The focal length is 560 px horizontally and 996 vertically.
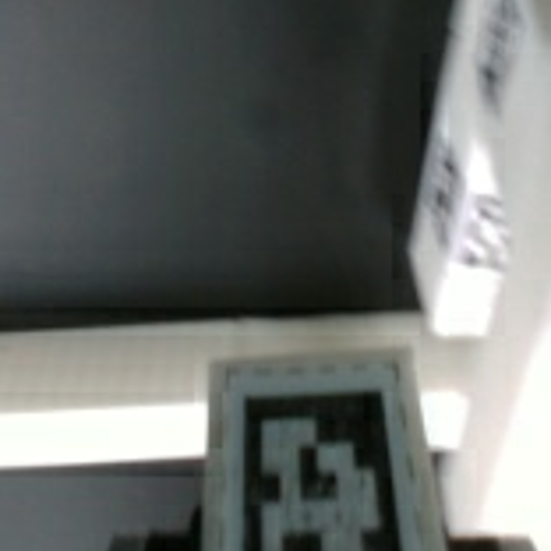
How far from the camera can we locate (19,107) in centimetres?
22.7

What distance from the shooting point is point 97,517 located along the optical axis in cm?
33.0

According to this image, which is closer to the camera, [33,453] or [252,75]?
[252,75]

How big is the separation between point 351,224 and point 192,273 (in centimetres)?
7.4

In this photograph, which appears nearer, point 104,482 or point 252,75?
point 252,75

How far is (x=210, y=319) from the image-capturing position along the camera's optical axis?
269mm

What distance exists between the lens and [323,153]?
233mm

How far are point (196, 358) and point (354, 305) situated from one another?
76mm

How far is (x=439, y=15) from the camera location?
0.686 ft

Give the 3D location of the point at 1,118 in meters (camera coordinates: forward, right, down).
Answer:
(0.229, -0.111, -0.036)

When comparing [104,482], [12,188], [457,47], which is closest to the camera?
[457,47]

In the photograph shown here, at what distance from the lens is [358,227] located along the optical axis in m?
0.25

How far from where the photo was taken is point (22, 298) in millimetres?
266

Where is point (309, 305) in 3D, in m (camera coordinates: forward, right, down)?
(0.265, 0.016, 0.008)

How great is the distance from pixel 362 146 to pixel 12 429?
6.96 inches

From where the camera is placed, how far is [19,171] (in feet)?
0.79

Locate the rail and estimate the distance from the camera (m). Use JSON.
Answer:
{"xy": [132, 379], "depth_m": 0.260}

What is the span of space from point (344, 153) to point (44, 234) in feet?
0.44
